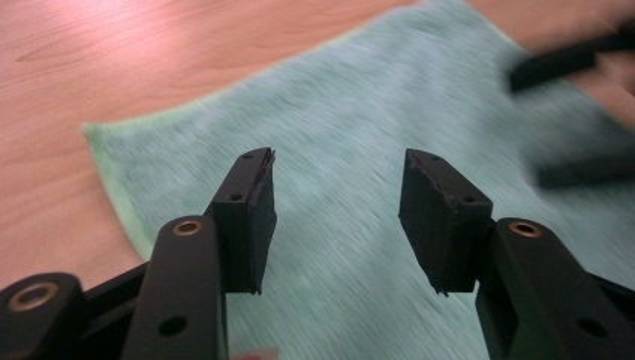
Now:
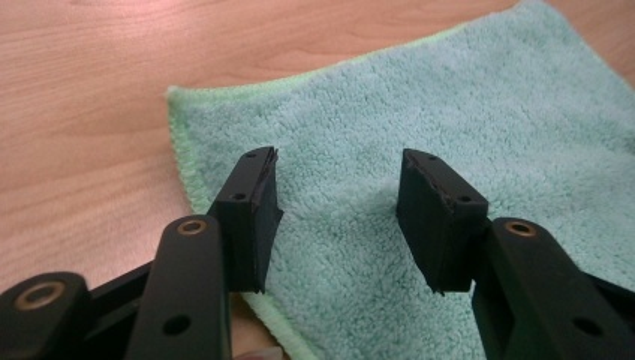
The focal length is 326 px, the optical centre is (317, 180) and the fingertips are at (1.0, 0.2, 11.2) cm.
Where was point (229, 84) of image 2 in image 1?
[149, 107]
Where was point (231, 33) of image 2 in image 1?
[151, 63]
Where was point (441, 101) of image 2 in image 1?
[341, 93]
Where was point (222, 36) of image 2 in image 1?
[144, 67]
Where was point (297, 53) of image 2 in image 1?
[208, 70]
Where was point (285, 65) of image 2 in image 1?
[198, 82]
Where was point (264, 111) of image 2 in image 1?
[180, 126]
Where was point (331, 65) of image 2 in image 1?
[241, 77]
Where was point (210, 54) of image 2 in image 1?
[133, 83]
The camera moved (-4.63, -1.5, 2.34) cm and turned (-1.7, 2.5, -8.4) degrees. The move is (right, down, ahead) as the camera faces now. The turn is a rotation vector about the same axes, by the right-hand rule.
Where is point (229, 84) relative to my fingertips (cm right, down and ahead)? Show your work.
Same point in image 1: (149, 107)
Lens distortion: small
Corrected for the turn = (149, 107) rotated by (1.7, -2.5, 8.4) degrees = (143, 69)
Parallax in x = 143 - 229 = -86 px
Pixels from centre = 143 - 317 = -174 px
Depth = (focal length × move right - pixels from centre × move ahead) / parallax = (326 × (-4.63) - (-174) × 2.34) / (-86) = (-1509.38 - (-407.16)) / (-86) = -1102.22 / (-86) = 12.8 cm
Right of the camera = (x - centre x) × depth / focal length = (229 - 317) × 12.8 / 326 = -3.5 cm
Down from the camera = (y - centre y) × depth / focal length = (84 - 180) × 12.8 / 326 = -3.8 cm
Offset = (right, down, depth) - fingertips = (-3.5, -3.8, 12.8) - (1.0, 0.2, 11.2) = (-4.5, -4.0, 1.6) cm
Would the fingertips close on that exact spot? no
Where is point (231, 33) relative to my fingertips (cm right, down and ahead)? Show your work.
Same point in image 1: (151, 63)
Lens distortion: small
Corrected for the turn = (151, 63) rotated by (1.7, -2.5, 8.4) degrees = (151, 24)
Parallax in x = 151 - 231 = -80 px
Pixels from centre = 151 - 317 = -166 px
Depth = (focal length × move right - pixels from centre × move ahead) / parallax = (326 × (-4.63) - (-166) × 2.34) / (-80) = (-1509.38 - (-388.44)) / (-80) = -1120.94 / (-80) = 14.0 cm
Right of the camera = (x - centre x) × depth / focal length = (231 - 317) × 14.0 / 326 = -3.7 cm
Down from the camera = (y - centre y) × depth / focal length = (33 - 180) × 14.0 / 326 = -6.3 cm
Offset = (right, down, depth) - fingertips = (-3.7, -6.3, 14.0) - (1.0, 0.2, 11.2) = (-4.7, -6.5, 2.8) cm
Would the fingertips close on that exact spot? no
